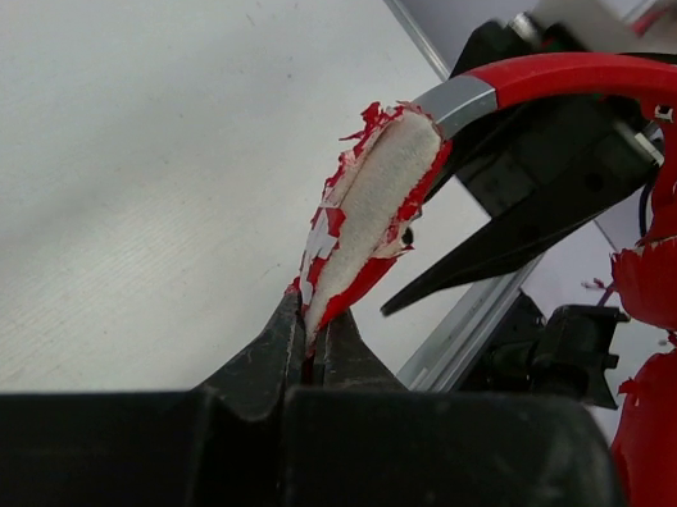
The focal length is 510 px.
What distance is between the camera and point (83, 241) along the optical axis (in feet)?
1.256

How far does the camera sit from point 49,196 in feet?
1.242

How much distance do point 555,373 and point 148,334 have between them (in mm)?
345

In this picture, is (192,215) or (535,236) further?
(192,215)

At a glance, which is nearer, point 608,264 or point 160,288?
point 160,288

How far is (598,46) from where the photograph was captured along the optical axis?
6.99 inches

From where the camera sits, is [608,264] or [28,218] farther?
[608,264]

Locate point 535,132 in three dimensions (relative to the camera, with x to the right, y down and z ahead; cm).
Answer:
(8.0, -4.9, 20.4)

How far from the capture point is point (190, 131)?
448 mm

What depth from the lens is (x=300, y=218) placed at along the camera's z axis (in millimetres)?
481

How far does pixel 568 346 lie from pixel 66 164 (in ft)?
1.449

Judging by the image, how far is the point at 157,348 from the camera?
389 mm

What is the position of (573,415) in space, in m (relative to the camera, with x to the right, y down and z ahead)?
(0.016, 0.011, 0.034)

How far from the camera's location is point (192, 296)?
0.413 metres

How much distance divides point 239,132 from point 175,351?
208mm

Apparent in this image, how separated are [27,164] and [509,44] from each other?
0.355 meters

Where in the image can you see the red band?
[578, 68]

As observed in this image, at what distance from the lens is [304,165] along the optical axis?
498 mm
